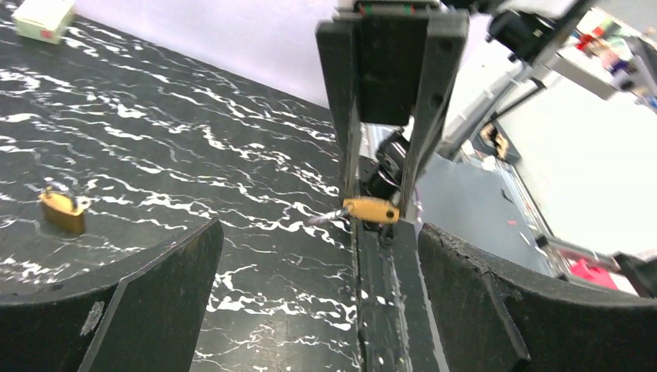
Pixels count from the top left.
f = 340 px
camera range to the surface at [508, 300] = 7.7 centimetres
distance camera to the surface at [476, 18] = 68.8 centimetres
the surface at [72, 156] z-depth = 46.5 centimetres
